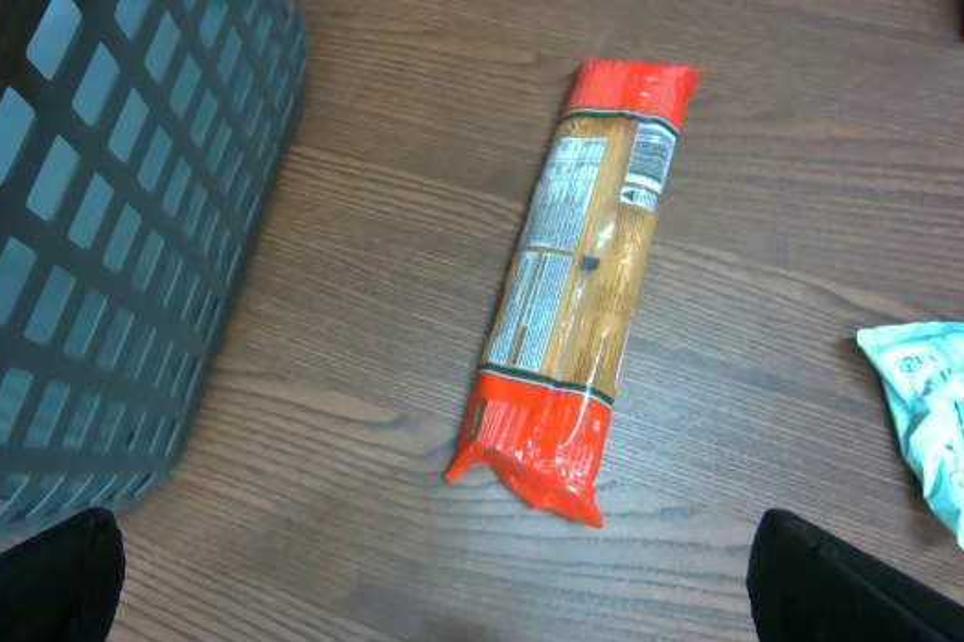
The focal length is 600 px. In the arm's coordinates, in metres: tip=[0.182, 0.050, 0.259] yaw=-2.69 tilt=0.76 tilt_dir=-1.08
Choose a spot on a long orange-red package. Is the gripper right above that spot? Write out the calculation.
Long orange-red package: pixel (543, 392)
Where the gripper would land: (441, 524)
Error right in the image ≈ 0.057 m
Error up in the image ≈ 0.069 m
Image right, in the arm's axes = (cos(yaw), sin(yaw)) = (cos(-2.69), sin(-2.69)) = (-0.900, -0.436)
Image up, in the arm's axes = (-sin(yaw), cos(yaw)) = (0.436, -0.900)
Move = error right × image right + error up × image up = 0.057 × (-0.900, -0.436) + 0.069 × (0.436, -0.900) = (-0.021, -0.087) m
New position = tip + move = (0.182, 0.050) + (-0.021, -0.087) = (0.161, -0.037) m
Distance to move = √((-0.021)² + (-0.087)²) = 0.089 m
Lined up (within 0.02 m)? 0.089 ≥ 0.02, so no
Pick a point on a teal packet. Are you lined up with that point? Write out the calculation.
Teal packet: pixel (941, 359)
Where the gripper would land: (441, 524)
Error right in the image ≈ 0.270 m
Error up in the image ≈ 0.086 m
Image right, in the arm's axes = (cos(yaw), sin(yaw)) = (cos(-2.69), sin(-2.69)) = (-0.900, -0.436)
Image up, in the arm's axes = (-sin(yaw), cos(yaw)) = (0.436, -0.900)
Move = error right × image right + error up × image up = 0.270 × (-0.900, -0.436) + 0.086 × (0.436, -0.900) = (-0.206, -0.195) m
New position = tip + move = (0.182, 0.050) + (-0.206, -0.195) = (-0.024, -0.145) m
Distance to move = √((-0.206)² + (-0.195)²) = 0.284 m
Lined up (within 0.02 m)? 0.284 ≥ 0.02, so no
